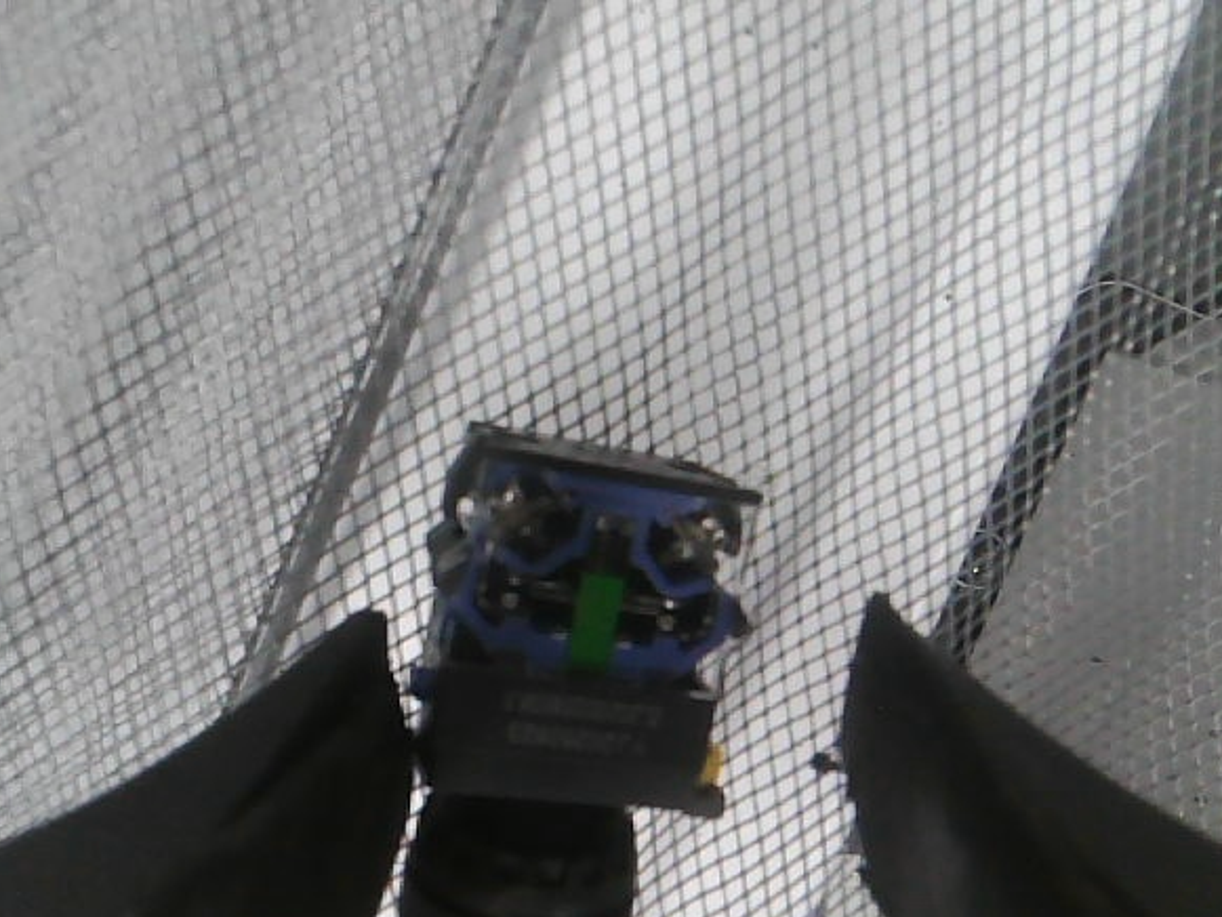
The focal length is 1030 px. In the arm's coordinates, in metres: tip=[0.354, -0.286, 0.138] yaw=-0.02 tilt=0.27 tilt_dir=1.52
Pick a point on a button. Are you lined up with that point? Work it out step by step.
Button: pixel (592, 610)
Spot straight below the gripper: (636, 749)
Gap right in the picture ≈ -0.006 m
Gap up in the picture ≈ 0.015 m
Picture right, in the arm's axes = (cos(yaw), sin(yaw)) = (cos(-0.02), sin(-0.02)) = (1.000, -0.020)
Picture up, in the arm's axes = (-sin(yaw), cos(yaw)) = (0.020, 1.000)
Move = gap right * picture right + gap up * picture up = -0.006 * (1.000, -0.020) + 0.015 * (0.020, 1.000) = (-0.006, 0.015) m
Goal = tip + move = (0.354, -0.286) + (-0.006, 0.015) = (0.348, -0.271) m
Distance to move = sqrt((-0.006)^2 + 0.015^2) = 0.016 m
Lined up (within 0.02 m)? 0.016 < 0.02, so yes
